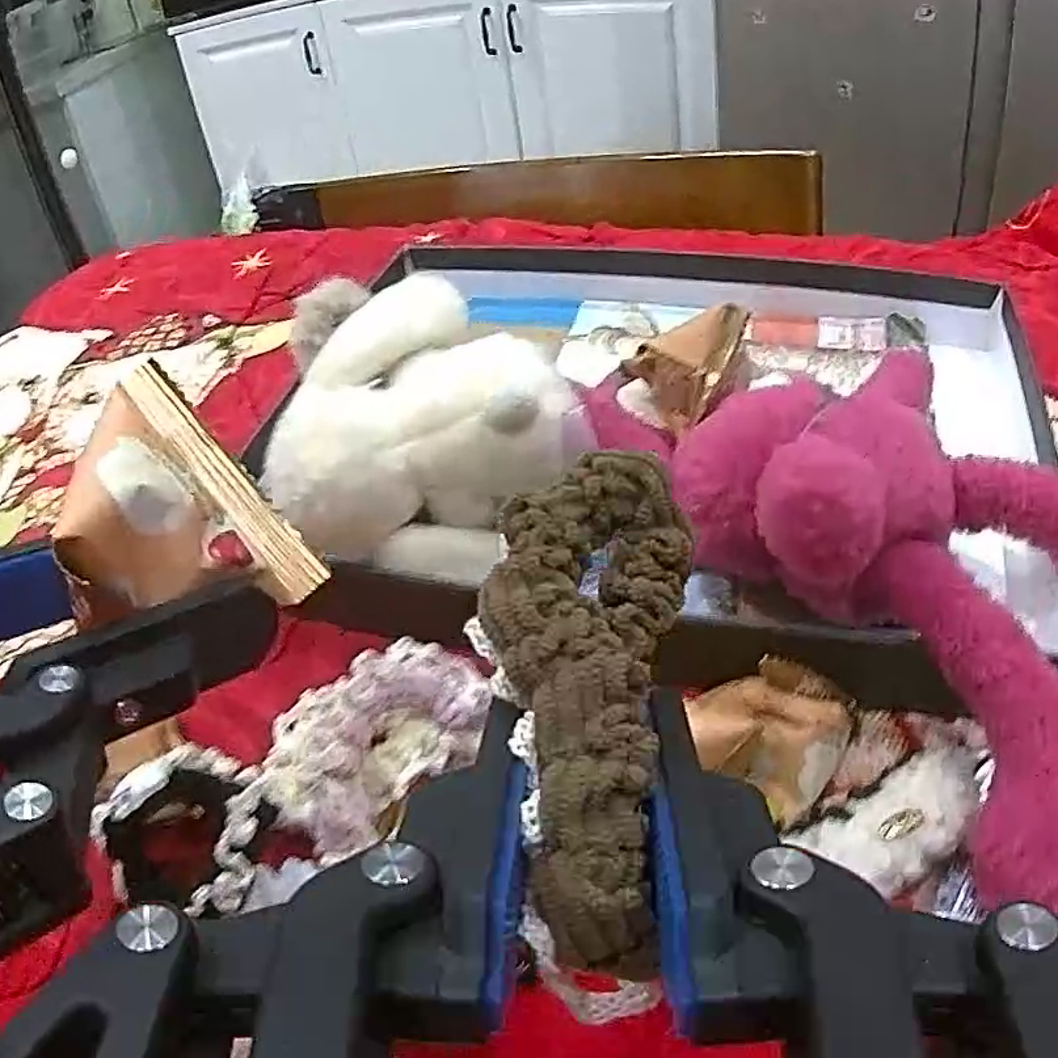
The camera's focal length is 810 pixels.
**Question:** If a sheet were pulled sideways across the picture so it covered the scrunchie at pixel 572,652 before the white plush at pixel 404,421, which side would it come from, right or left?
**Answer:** right

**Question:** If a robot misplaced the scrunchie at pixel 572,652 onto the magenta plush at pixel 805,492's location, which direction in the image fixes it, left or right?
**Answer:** left

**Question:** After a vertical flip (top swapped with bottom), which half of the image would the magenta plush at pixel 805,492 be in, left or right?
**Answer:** right

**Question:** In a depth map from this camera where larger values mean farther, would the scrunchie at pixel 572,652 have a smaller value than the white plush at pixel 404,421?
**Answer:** yes

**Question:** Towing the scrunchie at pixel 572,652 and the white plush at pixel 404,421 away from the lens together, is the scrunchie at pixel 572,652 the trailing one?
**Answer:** yes

